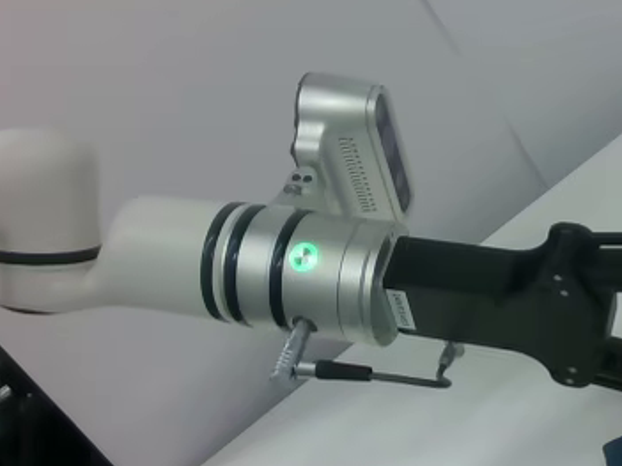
<question>Looking at this photo, is the surface at (450, 369) farther from the camera than the surface at (505, 429)? Write 1 for yes and 0 for no.</question>
<answer>1</answer>
<question>Can you tell how far the surface at (234, 199) is from the camera in mm?</question>
<answer>809 millimetres</answer>
<question>Is the distance from the camera to the surface at (559, 403) smaller than the distance from the camera to the surface at (427, 93)? Write 1 for yes and 0 for no.</question>
<answer>1</answer>
<question>Estimate how far from the lens the surface at (424, 202) is. In mm, please.</question>
<answer>847 millimetres</answer>
<question>Need depth of the surface at (20, 160) from the camera. In mm, please.</question>
<answer>515 millimetres</answer>
<question>Quick check: how far is the surface at (559, 403) from the surface at (427, 93) in mm?</question>
<answer>353 millimetres</answer>
<question>Please estimate how far the surface at (234, 199) lies from the surface at (505, 429). In mm, please.</question>
<answer>326 millimetres</answer>
